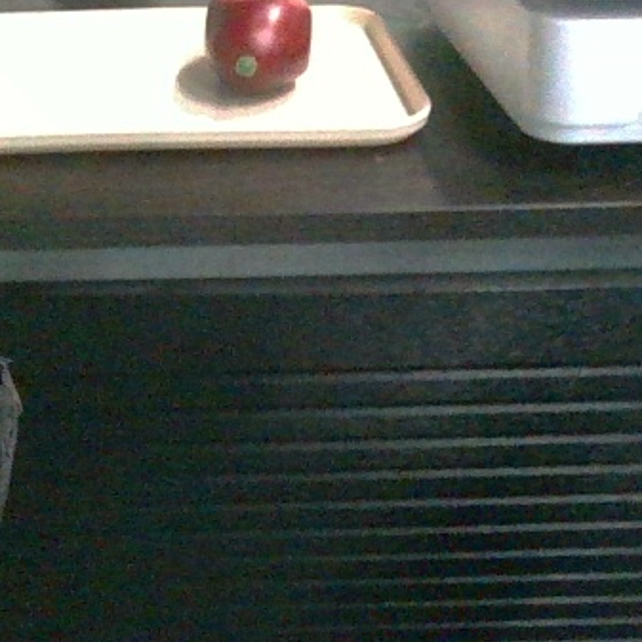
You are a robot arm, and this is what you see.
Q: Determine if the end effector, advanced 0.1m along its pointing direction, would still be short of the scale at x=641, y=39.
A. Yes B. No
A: A
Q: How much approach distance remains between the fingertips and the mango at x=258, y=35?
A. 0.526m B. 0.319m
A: B
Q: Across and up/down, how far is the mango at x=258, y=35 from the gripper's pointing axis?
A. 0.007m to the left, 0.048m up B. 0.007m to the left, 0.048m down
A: B
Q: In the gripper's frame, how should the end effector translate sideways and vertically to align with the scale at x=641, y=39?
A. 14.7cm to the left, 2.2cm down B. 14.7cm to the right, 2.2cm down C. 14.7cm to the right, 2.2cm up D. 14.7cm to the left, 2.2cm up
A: B
